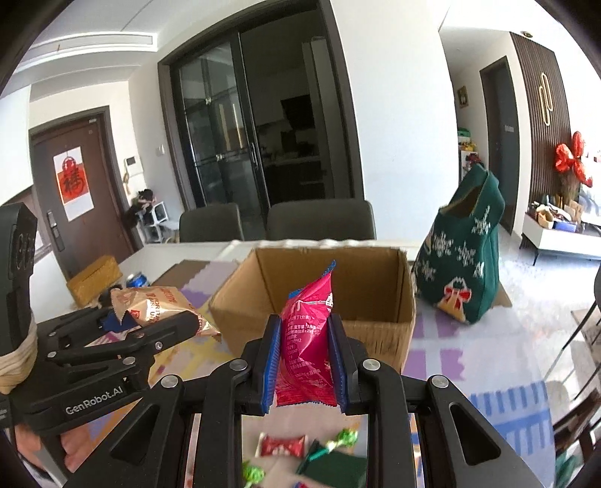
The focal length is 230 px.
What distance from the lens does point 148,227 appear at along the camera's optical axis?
191.8cm

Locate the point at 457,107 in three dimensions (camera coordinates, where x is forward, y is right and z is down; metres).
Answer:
(2.772, 2.721, -2.684)

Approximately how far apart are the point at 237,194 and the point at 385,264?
171.9cm

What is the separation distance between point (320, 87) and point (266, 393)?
1682 mm

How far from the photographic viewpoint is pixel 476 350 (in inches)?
10.90

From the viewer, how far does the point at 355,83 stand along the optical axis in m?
1.01

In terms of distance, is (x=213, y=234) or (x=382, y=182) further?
(x=382, y=182)

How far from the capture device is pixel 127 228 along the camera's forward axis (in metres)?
1.88

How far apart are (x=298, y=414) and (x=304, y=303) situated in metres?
0.24

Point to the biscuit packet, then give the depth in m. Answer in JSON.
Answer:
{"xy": [150, 304], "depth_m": 0.114}

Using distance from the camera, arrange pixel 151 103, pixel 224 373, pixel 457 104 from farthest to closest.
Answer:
pixel 457 104
pixel 151 103
pixel 224 373

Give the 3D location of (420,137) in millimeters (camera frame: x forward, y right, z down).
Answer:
(1059, 660, -687)

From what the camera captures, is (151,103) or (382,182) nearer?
(382,182)

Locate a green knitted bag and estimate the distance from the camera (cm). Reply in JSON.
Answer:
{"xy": [466, 263], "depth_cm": 30.0}

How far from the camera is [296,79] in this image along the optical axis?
206.9 centimetres

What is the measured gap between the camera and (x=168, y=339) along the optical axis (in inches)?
4.40

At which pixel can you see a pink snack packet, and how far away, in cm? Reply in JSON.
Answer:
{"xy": [310, 338], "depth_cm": 10.1}

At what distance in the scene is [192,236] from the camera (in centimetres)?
100.9

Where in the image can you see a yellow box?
(96, 280)

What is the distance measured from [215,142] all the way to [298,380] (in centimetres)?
195.2

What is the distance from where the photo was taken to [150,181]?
188.4 cm
